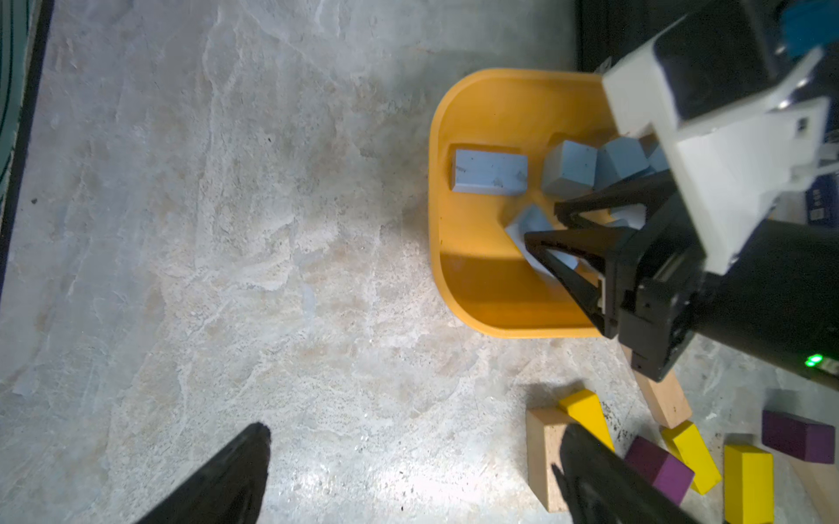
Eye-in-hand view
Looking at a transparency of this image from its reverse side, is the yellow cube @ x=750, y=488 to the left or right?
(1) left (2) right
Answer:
1
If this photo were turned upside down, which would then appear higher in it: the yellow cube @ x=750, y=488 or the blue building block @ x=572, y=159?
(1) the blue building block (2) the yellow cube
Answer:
2
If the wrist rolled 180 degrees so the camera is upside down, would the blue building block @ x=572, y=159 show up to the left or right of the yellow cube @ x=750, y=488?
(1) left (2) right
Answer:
2
